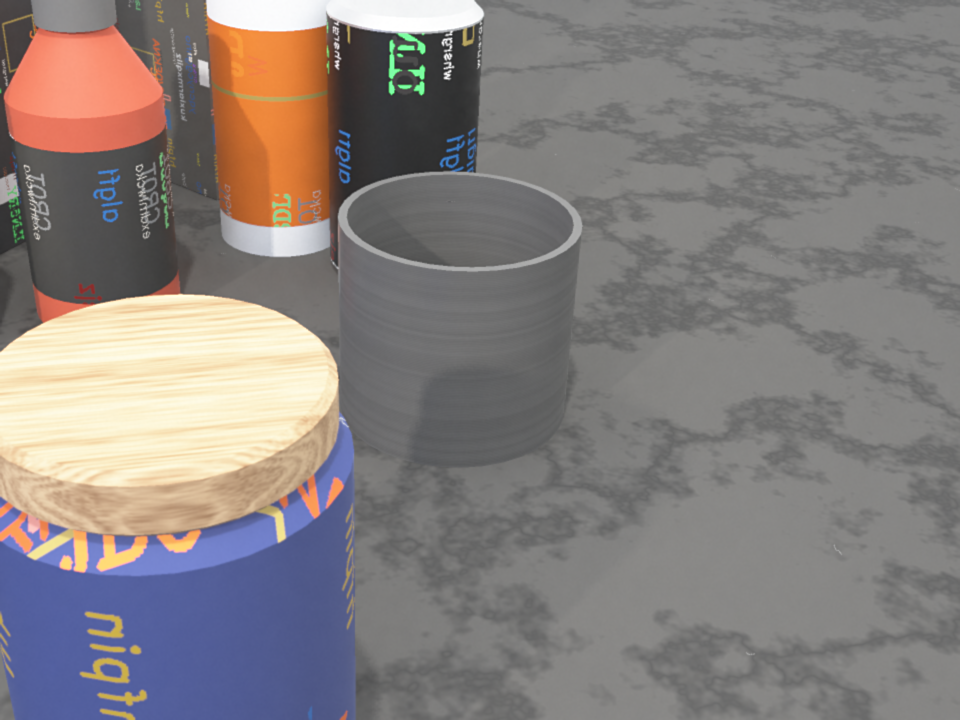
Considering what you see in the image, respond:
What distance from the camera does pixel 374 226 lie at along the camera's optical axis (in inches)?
17.83

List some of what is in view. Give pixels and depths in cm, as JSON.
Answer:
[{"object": "bottle", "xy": [90, 163], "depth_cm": 45.8}, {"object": "can", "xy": [400, 92], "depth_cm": 49.2}]

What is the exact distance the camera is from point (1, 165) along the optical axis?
54.1cm

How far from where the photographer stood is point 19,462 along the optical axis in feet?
0.72

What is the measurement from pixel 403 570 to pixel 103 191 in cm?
19.8

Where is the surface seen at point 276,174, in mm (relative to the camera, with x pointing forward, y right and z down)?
(546, -92, -84)

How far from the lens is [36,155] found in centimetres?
45.8

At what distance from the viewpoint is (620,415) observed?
462mm

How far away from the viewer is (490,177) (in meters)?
0.46

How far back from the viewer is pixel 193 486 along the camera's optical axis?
0.719 ft

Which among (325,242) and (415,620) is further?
(325,242)

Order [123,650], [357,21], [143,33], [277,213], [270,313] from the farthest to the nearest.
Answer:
[143,33] → [277,213] → [357,21] → [270,313] → [123,650]

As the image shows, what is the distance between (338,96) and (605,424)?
179mm

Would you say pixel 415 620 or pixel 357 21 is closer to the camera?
pixel 415 620

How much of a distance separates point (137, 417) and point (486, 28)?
748mm

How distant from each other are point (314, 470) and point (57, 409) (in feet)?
0.17

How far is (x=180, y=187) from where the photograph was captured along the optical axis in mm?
632

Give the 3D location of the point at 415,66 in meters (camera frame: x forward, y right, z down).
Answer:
(0.487, -0.026, -0.118)
